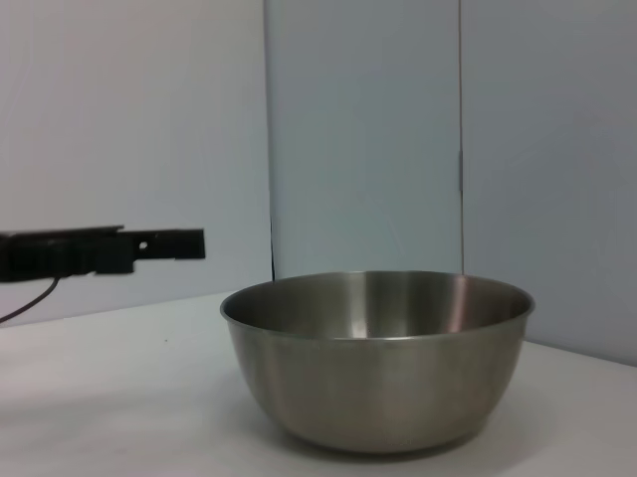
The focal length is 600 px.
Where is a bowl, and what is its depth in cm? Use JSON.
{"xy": [378, 358], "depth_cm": 34.5}
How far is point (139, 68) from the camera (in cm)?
82.8
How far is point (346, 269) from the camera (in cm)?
85.6
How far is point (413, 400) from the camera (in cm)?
35.7
